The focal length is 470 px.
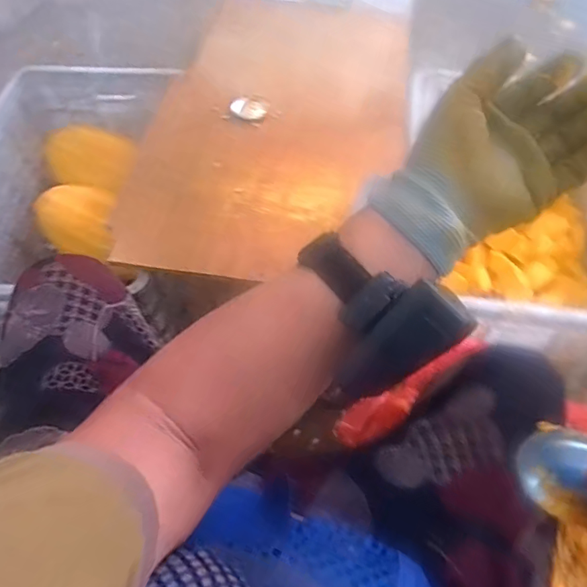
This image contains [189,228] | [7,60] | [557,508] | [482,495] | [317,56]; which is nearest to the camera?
[557,508]

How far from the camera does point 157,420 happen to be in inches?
9.94

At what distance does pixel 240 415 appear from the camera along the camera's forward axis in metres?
0.255

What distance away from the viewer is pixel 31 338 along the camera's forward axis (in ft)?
1.471

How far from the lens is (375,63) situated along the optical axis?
91.0cm

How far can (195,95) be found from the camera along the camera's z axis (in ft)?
2.749

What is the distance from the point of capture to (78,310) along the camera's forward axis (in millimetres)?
456

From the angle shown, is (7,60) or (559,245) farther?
(7,60)

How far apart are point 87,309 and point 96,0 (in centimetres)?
140.4

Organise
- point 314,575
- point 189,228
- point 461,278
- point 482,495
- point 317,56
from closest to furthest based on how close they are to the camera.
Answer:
point 314,575, point 482,495, point 189,228, point 461,278, point 317,56

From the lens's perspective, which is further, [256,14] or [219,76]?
[256,14]

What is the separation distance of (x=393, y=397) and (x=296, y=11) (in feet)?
2.939

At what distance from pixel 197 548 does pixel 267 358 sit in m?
0.100

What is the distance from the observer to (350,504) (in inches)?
15.70

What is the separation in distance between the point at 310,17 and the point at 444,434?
939mm

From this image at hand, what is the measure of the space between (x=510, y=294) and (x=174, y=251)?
0.548 meters

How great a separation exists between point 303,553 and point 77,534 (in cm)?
12.7

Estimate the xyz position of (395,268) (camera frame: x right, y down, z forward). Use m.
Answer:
(0.056, -0.015, 0.253)

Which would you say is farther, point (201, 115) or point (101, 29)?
point (101, 29)

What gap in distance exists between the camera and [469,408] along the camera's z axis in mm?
407

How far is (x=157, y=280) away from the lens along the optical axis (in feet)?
2.217

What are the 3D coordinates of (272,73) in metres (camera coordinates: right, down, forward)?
(-0.040, -0.430, 0.886)

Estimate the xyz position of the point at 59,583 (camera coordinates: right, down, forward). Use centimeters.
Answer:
(-7.4, 9.1, 16.5)
